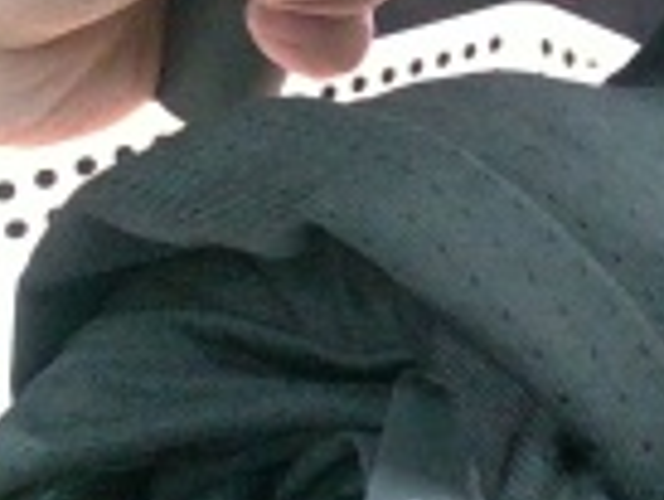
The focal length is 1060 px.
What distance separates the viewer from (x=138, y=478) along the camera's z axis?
9.7 centimetres

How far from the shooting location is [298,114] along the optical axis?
0.097 metres

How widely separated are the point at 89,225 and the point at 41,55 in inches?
3.51

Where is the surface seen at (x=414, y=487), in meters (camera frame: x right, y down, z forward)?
(0.006, 0.017, 0.076)

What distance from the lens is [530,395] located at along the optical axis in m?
0.081

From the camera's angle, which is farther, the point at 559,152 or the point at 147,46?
the point at 147,46

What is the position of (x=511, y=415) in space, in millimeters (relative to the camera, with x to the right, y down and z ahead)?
(14, 13, 82)

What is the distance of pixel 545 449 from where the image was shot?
79 millimetres

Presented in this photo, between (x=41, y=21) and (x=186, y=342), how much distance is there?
0.090 m

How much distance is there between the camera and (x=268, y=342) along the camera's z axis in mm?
94

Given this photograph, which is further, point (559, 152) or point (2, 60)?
point (2, 60)

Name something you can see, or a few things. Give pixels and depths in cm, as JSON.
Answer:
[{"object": "gathered cloth", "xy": [632, 351], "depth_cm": 7.7}]

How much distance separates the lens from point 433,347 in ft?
0.288

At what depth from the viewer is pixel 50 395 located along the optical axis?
0.317 feet

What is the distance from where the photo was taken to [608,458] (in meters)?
0.075

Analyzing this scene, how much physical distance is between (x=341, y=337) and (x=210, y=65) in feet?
0.348

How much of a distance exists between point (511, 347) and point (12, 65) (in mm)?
123
